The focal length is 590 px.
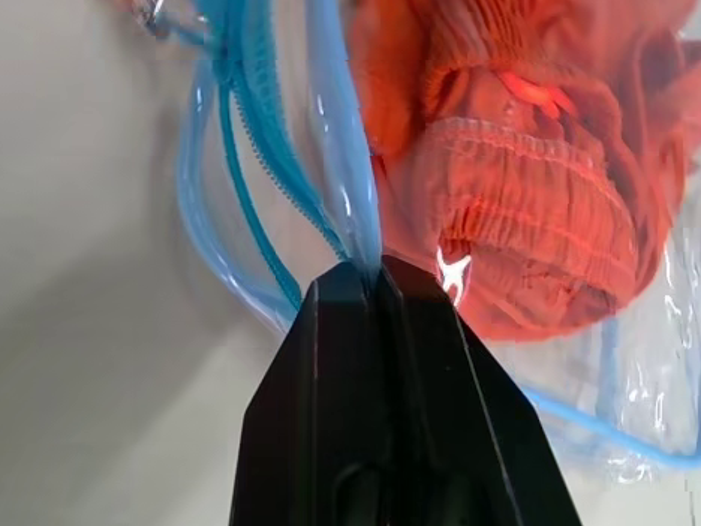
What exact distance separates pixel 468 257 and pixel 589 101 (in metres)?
0.064

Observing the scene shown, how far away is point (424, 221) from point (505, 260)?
0.074ft

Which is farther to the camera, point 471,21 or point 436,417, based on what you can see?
point 471,21

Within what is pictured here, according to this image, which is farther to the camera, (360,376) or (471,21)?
(471,21)

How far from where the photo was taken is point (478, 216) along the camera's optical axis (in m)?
0.128

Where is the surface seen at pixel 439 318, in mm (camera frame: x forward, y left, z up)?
(74, -11, -7)

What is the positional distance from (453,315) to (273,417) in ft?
0.085

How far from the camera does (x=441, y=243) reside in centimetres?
12.9

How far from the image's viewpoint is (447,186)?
12.7 cm

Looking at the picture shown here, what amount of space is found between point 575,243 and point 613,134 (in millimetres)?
46

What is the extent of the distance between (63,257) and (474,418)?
9.3 centimetres

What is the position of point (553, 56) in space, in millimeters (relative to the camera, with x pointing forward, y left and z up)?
(159, -55, 56)

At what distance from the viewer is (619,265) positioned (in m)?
0.153

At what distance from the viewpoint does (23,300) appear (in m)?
0.114

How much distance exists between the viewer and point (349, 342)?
7.1cm

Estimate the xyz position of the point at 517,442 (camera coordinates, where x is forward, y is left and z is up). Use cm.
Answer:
(6.3, -1.7, -1.8)

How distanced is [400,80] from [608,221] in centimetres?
6.1

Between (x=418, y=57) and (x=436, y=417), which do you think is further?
(x=418, y=57)

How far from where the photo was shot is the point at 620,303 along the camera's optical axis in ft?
0.535

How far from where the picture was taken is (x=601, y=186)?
0.145 m

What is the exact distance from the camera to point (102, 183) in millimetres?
125
